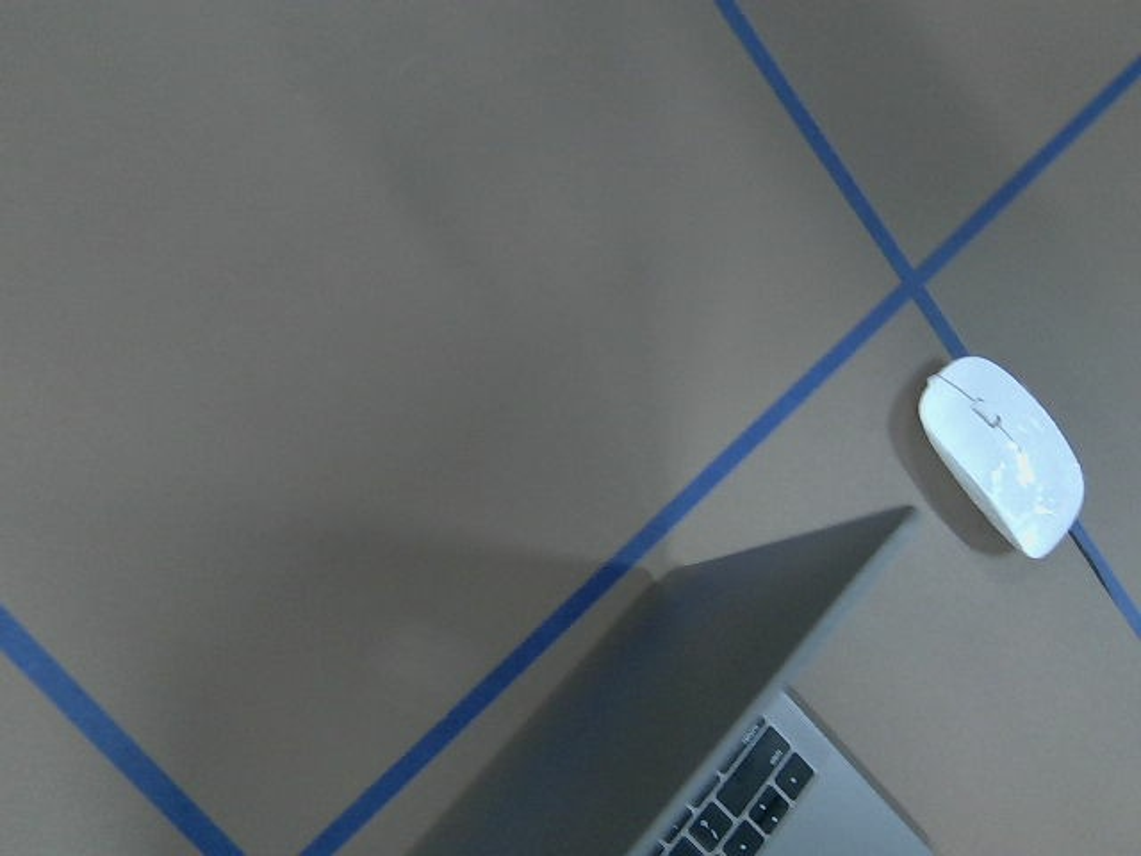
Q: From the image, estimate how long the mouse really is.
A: 4.2 inches
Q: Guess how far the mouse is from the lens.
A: 16.1 inches
